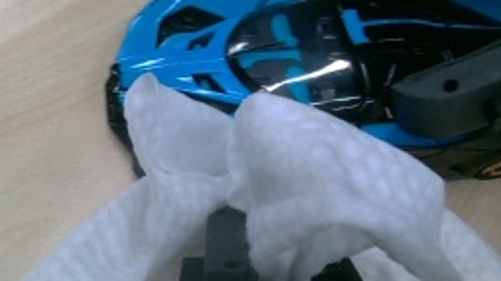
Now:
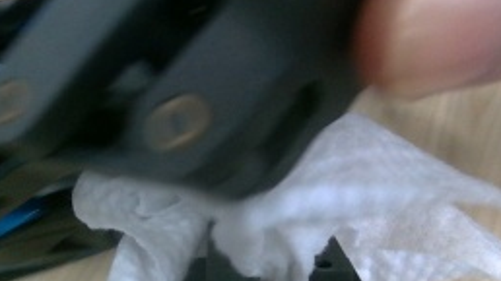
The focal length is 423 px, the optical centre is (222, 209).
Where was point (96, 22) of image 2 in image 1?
out of view
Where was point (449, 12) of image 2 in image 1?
out of view
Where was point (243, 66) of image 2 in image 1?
out of view
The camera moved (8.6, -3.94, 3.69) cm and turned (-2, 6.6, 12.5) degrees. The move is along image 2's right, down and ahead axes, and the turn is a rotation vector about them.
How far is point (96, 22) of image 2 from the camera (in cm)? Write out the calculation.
In image 1: out of view, so can't triangulate
Depth ≈ 4.2 cm
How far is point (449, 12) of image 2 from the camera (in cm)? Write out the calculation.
In image 1: out of view, so can't triangulate
Depth ≈ 3.4 cm
